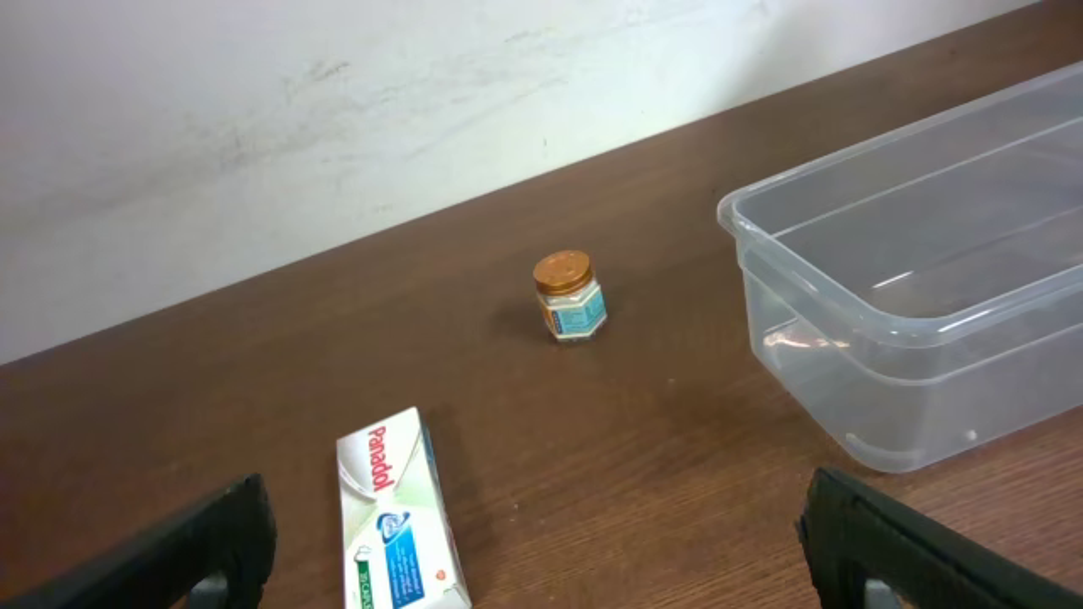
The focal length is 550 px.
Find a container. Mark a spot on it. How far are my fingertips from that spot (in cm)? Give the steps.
Where the fingertips would meet: pixel (537, 500), depth ~ 9.5 cm
Container: pixel (948, 290), depth ~ 33.0 cm
Forward = object depth - fingertip depth = 33.0 - 9.5 = 23.5 cm
Right of the fingertips ~ 24.6 cm
Down from the fingertips ~ -4.3 cm
Total distance = sqrt(forward**2 + right**2 + down**2) = sqrt(23.5**2 + 24.6**2 + (-4.3)**2) = 34.3 cm
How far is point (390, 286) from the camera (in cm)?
50.9
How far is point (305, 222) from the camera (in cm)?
59.5
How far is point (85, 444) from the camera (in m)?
0.432
